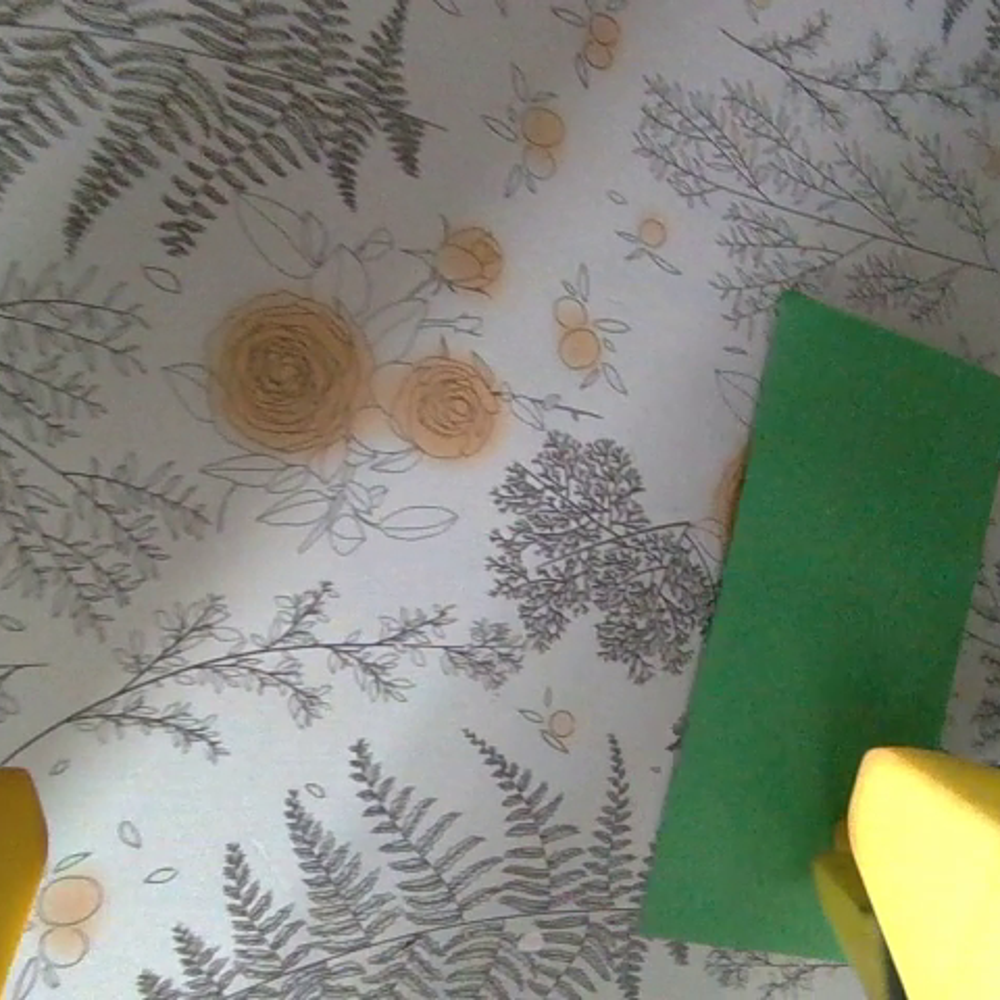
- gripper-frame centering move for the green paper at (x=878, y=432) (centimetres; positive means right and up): [14.1, -2.1]
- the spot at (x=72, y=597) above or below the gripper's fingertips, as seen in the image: above
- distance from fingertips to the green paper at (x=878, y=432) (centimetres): 22.5
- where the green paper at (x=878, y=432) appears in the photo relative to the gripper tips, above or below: above
